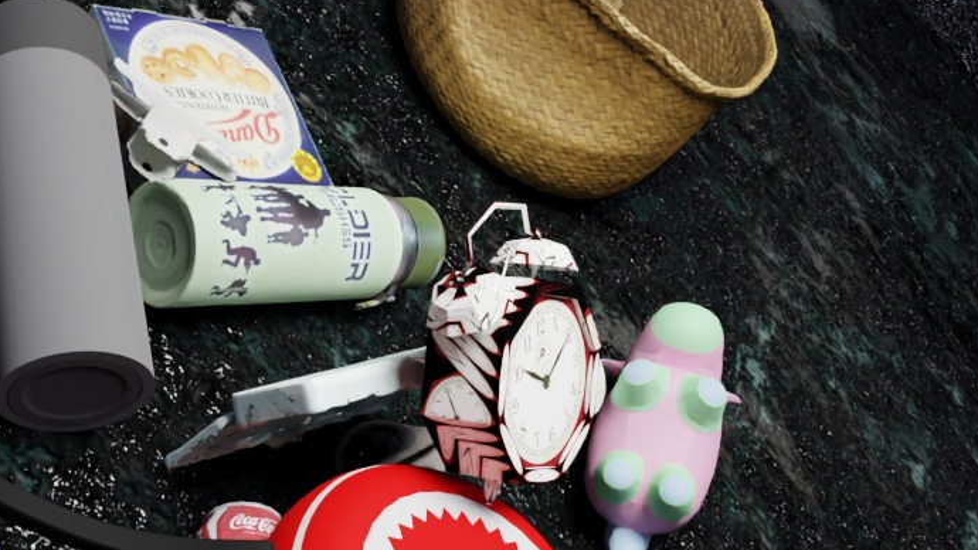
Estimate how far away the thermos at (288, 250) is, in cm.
84.3
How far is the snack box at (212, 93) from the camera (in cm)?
87.6
